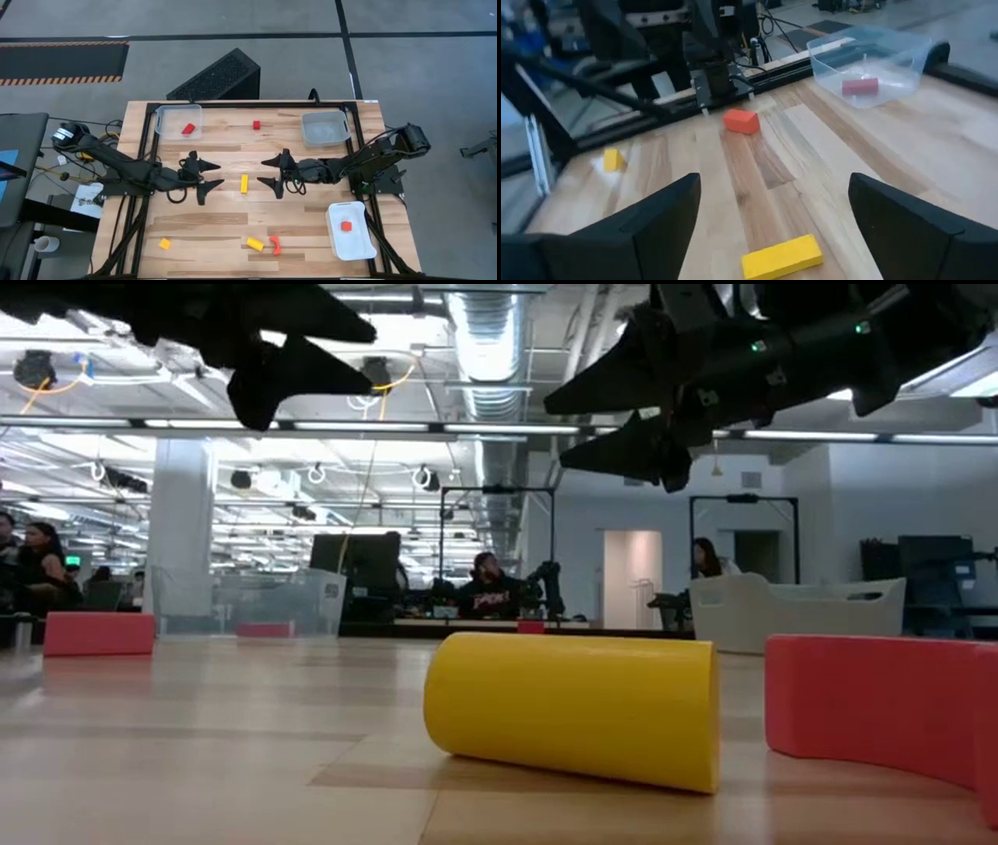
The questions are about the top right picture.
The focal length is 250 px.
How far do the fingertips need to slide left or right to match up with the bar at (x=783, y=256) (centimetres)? right 1.7 cm
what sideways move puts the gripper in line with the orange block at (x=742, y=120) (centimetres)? left 3.1 cm
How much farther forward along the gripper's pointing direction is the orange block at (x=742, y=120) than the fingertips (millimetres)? 328 mm
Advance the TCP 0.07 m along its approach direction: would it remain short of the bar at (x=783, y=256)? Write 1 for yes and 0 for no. 1
